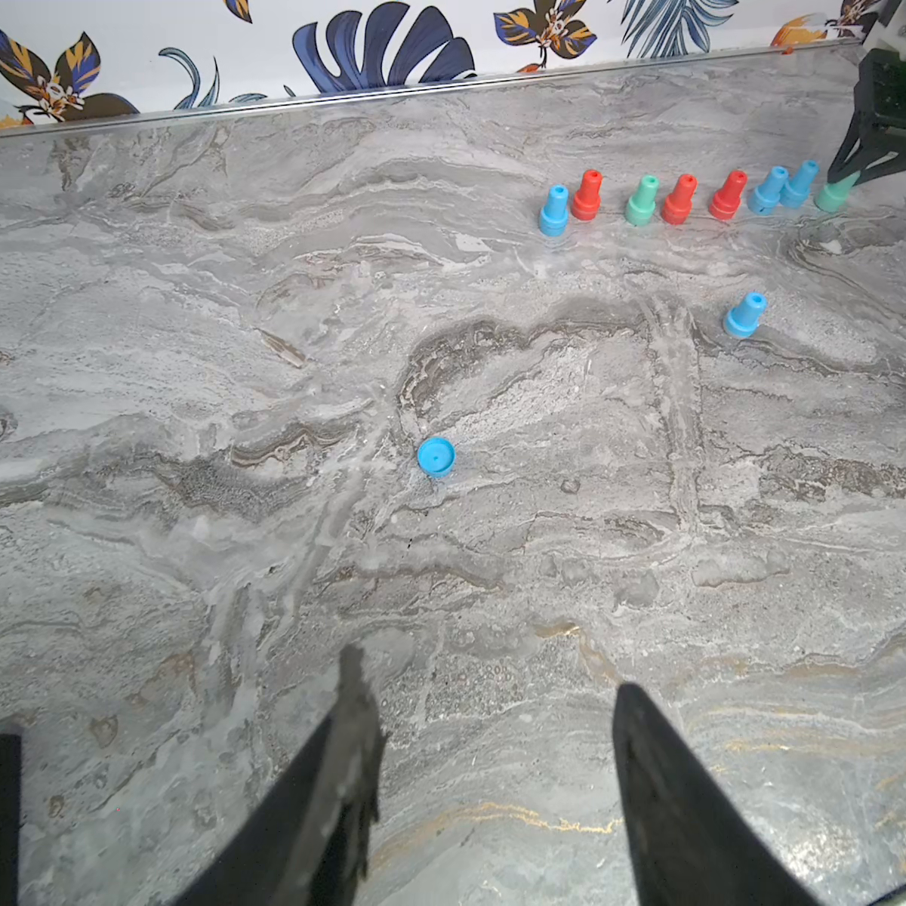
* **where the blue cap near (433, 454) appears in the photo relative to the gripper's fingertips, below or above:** above
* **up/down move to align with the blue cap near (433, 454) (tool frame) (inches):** down 3.5
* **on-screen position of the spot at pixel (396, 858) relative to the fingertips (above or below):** below
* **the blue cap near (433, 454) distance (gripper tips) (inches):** 10.5
